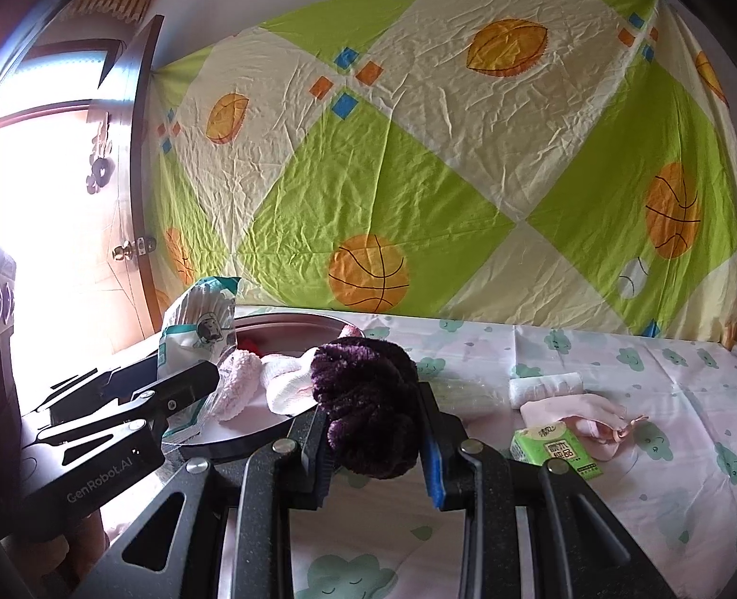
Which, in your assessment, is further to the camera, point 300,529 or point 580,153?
point 580,153

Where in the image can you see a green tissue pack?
[555, 454]

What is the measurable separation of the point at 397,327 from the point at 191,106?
2.472 ft

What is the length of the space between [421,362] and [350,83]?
0.457 meters

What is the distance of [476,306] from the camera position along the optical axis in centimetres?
46.5

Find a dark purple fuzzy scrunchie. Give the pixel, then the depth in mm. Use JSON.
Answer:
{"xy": [367, 401], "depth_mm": 86}

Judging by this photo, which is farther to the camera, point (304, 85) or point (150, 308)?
point (150, 308)

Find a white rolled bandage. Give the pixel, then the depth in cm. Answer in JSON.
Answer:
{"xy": [545, 389], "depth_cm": 23.4}

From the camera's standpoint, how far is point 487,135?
0.348 metres

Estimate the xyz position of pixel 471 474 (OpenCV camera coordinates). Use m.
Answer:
(0.028, 0.047, 0.065)

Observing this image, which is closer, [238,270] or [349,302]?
[349,302]

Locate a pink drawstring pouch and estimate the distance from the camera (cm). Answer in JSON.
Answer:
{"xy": [572, 418], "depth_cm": 18.5}

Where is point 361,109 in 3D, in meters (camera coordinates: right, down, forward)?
(-0.012, -0.310, 0.402)

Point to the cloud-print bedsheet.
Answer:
(657,382)

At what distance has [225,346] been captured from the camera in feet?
0.603

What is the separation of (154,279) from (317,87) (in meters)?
0.764

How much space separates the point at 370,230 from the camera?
0.466 m

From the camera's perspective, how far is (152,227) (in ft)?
2.345

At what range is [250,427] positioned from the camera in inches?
9.84

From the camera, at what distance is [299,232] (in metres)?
0.519

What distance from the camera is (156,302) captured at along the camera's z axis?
0.774 m

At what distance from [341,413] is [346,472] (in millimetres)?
154

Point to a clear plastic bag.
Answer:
(460, 392)
